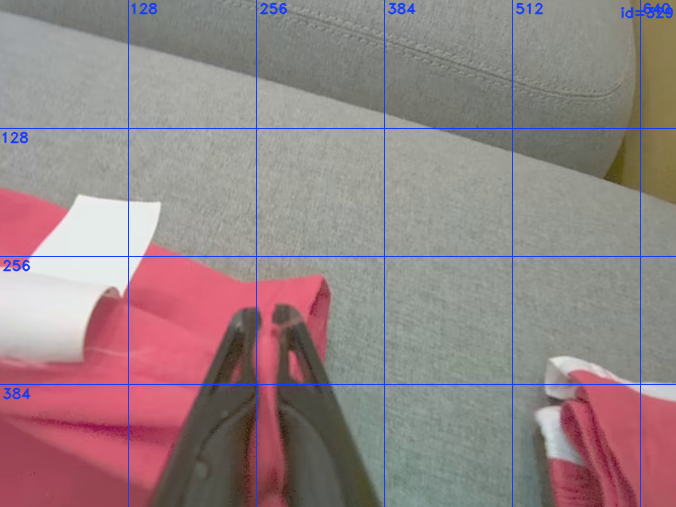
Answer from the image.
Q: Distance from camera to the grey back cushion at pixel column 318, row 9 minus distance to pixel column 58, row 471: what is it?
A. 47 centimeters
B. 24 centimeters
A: B.
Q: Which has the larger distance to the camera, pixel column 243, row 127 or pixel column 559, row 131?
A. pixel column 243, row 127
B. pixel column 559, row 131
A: B.
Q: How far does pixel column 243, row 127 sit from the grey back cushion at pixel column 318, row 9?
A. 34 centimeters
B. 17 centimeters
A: B.
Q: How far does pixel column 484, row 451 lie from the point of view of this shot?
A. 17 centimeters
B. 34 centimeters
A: A.
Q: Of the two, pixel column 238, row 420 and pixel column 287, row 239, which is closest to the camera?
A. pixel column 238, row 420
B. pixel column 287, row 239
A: A.
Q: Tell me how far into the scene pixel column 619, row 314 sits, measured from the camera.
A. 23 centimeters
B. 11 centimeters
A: A.
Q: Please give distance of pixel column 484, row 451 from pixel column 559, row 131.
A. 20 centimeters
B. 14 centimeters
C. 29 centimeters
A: C.
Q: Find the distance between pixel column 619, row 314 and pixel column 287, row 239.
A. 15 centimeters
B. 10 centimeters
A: A.
